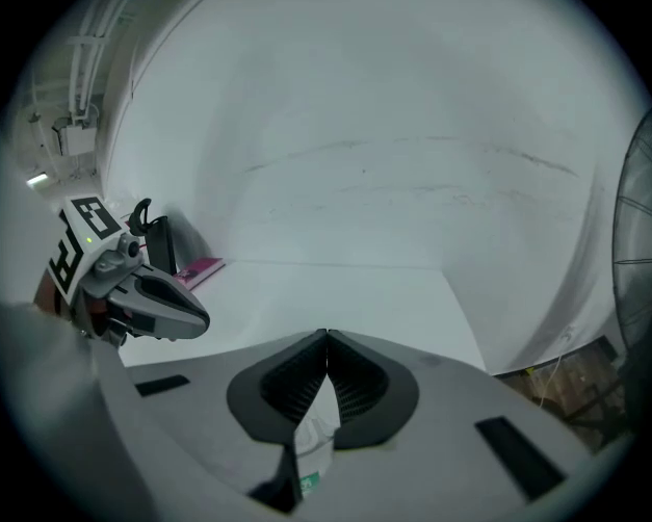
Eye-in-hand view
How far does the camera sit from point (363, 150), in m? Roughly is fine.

Approx. 0.31 meters.

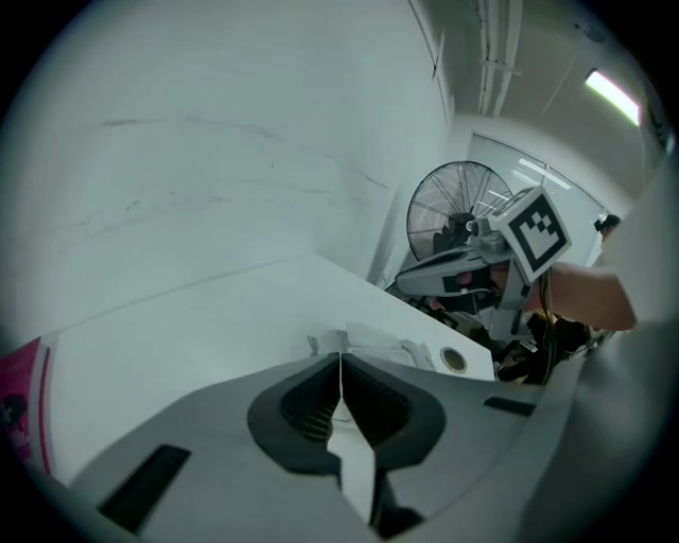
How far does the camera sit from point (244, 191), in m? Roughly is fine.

Approx. 0.29 meters.

